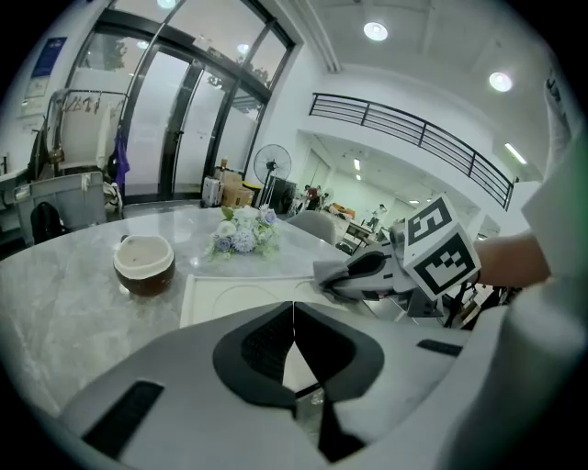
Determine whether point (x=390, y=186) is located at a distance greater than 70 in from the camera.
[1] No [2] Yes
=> [2]
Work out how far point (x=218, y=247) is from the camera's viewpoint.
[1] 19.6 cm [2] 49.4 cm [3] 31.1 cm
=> [3]
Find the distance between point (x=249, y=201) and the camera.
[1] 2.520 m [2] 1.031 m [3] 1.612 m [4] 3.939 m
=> [1]
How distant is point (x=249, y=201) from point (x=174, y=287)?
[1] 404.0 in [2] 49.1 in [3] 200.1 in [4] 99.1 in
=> [4]
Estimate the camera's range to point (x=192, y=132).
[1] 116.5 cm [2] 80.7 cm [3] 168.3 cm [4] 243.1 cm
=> [3]
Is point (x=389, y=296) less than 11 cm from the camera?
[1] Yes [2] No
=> [2]
